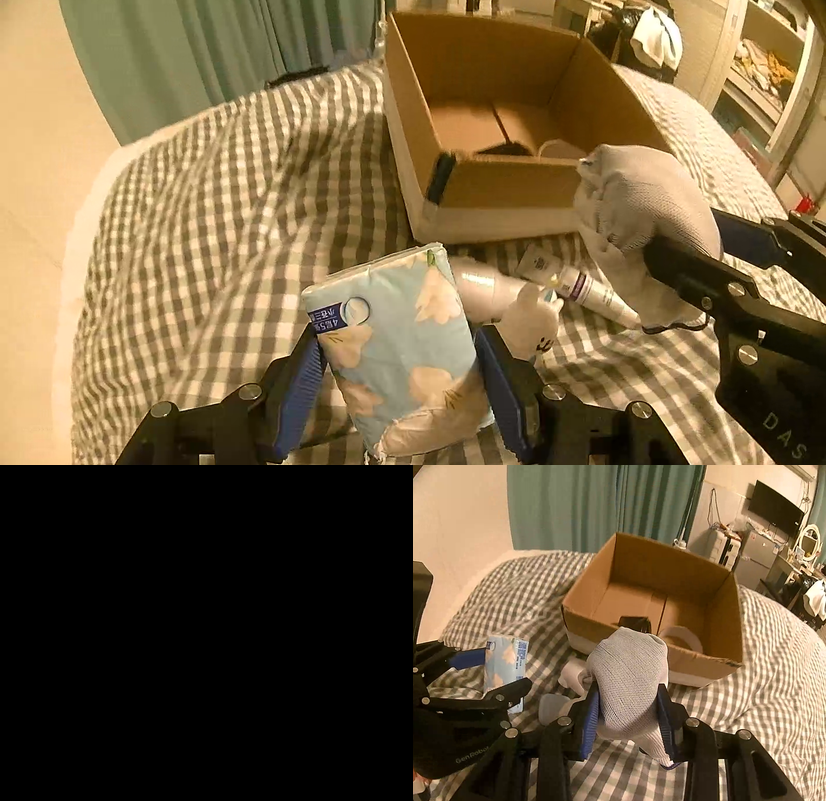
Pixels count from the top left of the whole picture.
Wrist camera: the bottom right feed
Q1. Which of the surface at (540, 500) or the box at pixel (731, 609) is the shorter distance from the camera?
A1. The box at pixel (731, 609) is in front.

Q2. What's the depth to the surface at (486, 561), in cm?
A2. 55.0 cm from the camera.

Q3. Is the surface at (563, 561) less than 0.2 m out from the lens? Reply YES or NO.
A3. NO

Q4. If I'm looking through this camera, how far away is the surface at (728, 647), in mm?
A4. It's about 208 mm away.

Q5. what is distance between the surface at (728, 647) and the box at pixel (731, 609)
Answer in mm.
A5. Straight line: 67 mm.

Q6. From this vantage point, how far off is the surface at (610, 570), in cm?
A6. The depth is 32.4 cm.

